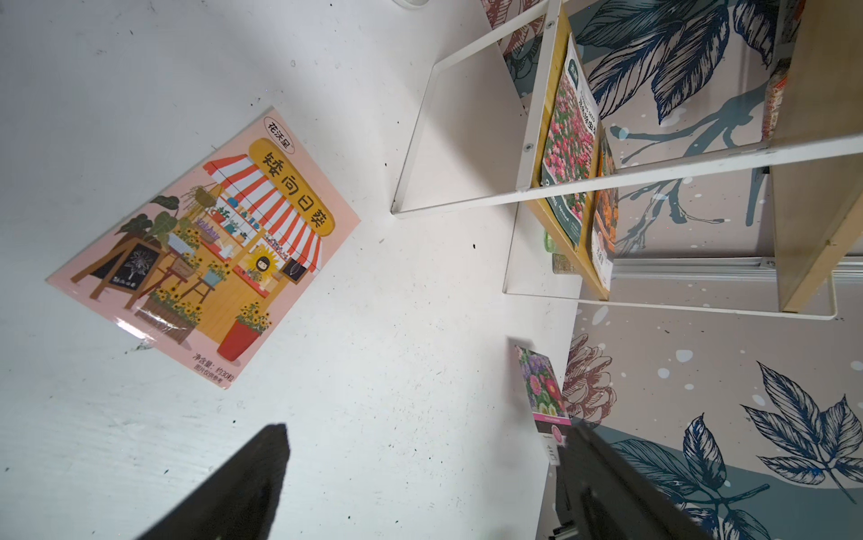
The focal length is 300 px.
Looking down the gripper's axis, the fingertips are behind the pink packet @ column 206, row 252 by 0.13 m.
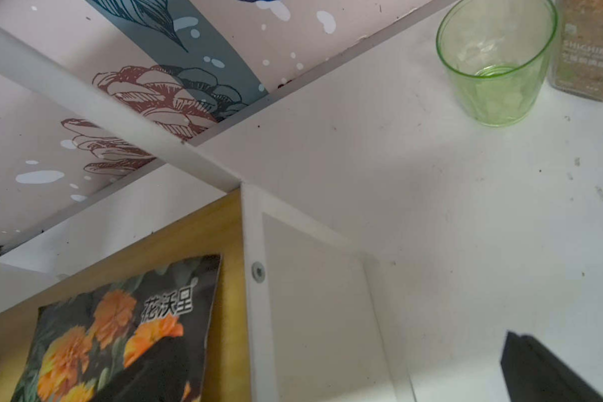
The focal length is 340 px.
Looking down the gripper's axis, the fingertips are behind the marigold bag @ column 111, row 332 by 0.03 m.
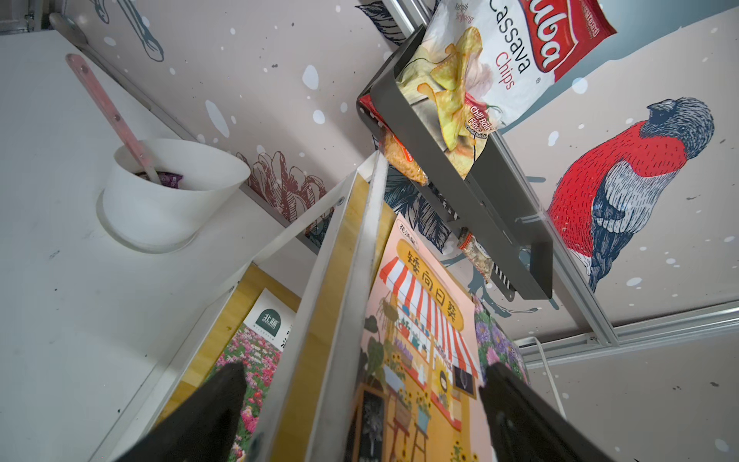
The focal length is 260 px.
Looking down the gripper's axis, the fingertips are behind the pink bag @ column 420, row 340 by 0.06 m.
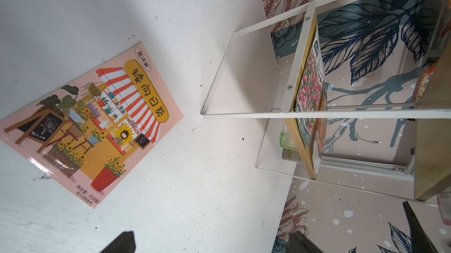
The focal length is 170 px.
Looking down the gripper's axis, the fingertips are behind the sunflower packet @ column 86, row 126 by 0.11 m.
